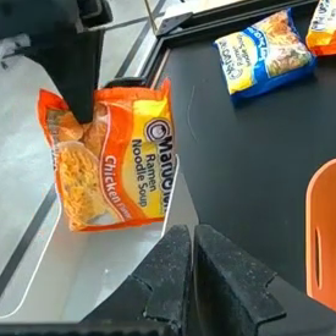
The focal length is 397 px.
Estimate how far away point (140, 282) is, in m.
0.071
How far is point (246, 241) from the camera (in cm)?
36.5
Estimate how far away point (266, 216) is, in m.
0.374
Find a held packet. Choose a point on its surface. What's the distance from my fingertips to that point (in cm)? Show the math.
Where the fingertips would meet: pixel (191, 241), depth ≈ 11.0 cm
Held packet: pixel (109, 156), depth ≈ 32.4 cm
Forward = object depth - fingertip depth = 32.4 - 11.0 = 21.4 cm
Right of the fingertips ≈ -4.7 cm
Down from the fingertips ≈ -3.1 cm
Distance = √(forward² + right² + down²) = √(21.4² + (-4.7)² + (-3.1)²) = 22.1 cm
